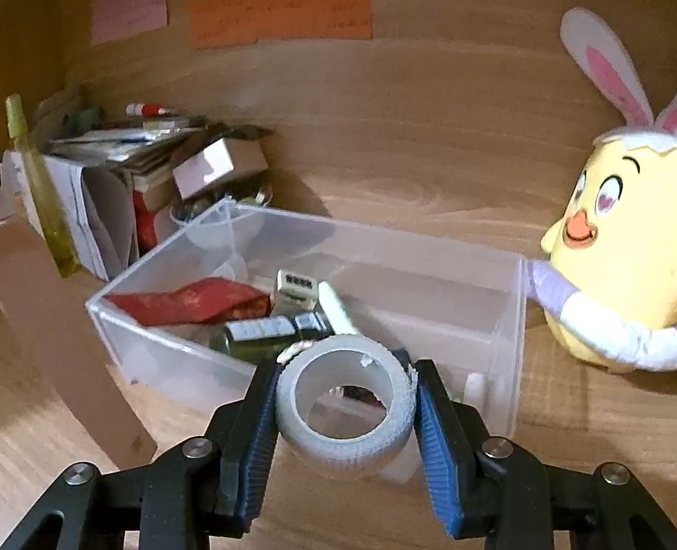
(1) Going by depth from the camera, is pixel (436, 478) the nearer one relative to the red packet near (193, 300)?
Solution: yes
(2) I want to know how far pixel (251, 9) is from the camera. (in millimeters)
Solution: 336
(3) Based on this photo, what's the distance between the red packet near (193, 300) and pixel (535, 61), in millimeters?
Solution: 337
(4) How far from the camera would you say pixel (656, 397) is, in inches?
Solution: 9.0
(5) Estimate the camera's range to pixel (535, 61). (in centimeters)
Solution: 27.9
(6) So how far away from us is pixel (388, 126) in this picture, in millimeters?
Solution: 362
